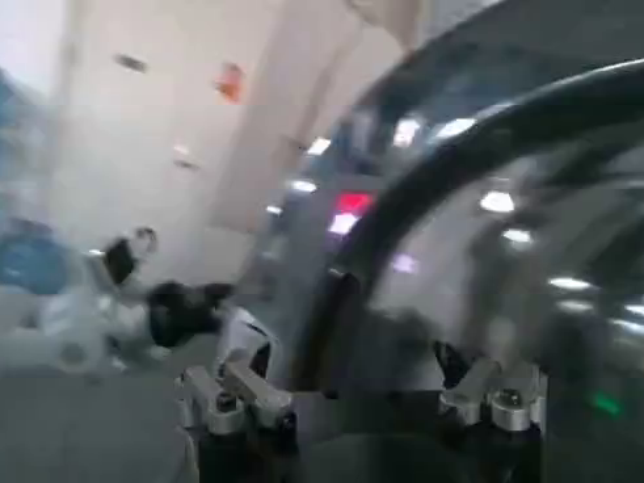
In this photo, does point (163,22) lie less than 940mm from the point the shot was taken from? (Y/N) N
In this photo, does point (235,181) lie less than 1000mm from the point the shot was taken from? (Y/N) N
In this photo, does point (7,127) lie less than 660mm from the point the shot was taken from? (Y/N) N
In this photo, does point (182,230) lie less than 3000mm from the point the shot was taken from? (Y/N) Y
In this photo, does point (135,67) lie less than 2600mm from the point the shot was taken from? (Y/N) Y
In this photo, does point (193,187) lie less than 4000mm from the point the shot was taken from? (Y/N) Y
